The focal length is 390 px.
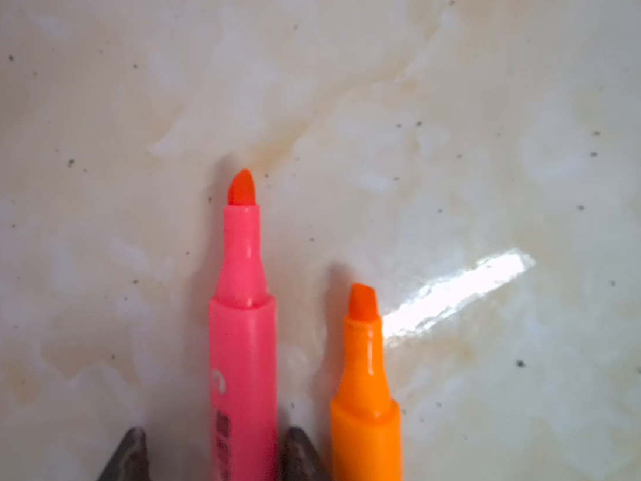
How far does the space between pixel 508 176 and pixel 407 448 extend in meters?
0.065

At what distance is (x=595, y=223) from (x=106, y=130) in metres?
0.113

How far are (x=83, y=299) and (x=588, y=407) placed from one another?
0.123 m

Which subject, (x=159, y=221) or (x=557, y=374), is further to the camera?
(x=557, y=374)

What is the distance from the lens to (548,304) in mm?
110

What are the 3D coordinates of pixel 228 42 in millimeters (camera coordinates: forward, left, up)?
(84, 21, 41)

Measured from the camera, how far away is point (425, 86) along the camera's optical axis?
96 millimetres

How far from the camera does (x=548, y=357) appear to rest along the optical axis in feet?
0.366

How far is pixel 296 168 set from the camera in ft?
0.299

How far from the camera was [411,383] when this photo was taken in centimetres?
10.5

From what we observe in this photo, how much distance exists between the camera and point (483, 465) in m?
0.112

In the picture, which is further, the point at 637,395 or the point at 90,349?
the point at 637,395

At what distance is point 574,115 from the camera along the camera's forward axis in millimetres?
105

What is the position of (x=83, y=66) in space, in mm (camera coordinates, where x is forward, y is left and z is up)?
(77, 53, 37)

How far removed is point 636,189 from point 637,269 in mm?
17

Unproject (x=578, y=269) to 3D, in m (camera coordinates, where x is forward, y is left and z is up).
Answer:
(0.110, -0.056, -0.006)

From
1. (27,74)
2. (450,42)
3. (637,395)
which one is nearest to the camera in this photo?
(27,74)

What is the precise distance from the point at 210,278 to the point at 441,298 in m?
0.054

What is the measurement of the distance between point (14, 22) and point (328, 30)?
7.1 cm

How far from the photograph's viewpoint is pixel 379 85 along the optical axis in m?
0.093

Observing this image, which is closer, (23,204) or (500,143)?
(23,204)

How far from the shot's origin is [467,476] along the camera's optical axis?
112mm

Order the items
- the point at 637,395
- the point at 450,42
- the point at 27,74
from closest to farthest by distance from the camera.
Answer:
the point at 27,74 < the point at 450,42 < the point at 637,395
